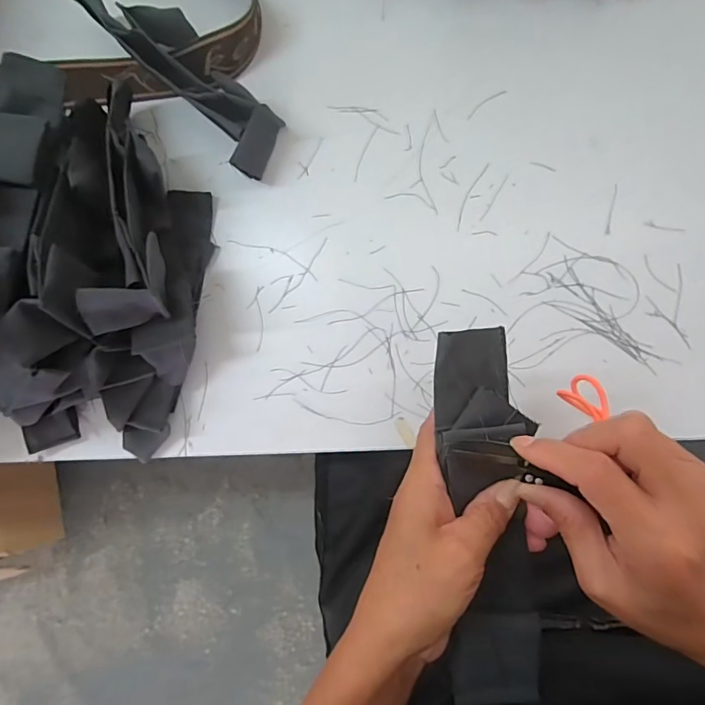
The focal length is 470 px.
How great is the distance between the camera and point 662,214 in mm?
344

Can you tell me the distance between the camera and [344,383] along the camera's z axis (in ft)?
1.246

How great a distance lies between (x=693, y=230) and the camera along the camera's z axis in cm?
34.2

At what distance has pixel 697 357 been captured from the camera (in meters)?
0.340

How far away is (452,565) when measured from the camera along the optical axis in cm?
21.7

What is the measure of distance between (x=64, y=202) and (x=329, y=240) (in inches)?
7.61

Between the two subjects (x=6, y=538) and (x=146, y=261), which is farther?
(x=6, y=538)

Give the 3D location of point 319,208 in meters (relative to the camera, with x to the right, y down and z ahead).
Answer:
(-0.027, -0.119, 0.383)

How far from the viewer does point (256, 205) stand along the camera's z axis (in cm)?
39.2

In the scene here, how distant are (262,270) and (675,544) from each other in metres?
0.322

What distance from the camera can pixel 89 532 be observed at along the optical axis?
1.327 m

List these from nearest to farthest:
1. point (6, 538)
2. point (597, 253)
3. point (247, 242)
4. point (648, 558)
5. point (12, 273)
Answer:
point (648, 558) → point (12, 273) → point (597, 253) → point (247, 242) → point (6, 538)

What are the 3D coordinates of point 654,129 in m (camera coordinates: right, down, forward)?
(0.224, -0.165, 0.342)

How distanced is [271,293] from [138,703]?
152.2cm

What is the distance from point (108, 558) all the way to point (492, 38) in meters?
1.482

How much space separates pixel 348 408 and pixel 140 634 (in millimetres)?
1327

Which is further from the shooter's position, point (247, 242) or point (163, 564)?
point (163, 564)

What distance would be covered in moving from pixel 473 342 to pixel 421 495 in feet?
0.271

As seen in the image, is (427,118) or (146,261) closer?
(146,261)

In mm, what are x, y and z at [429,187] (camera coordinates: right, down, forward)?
(62, -132, 369)

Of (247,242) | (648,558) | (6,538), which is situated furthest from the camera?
(6,538)

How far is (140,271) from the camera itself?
1.030 ft

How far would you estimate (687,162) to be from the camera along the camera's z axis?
0.340 meters
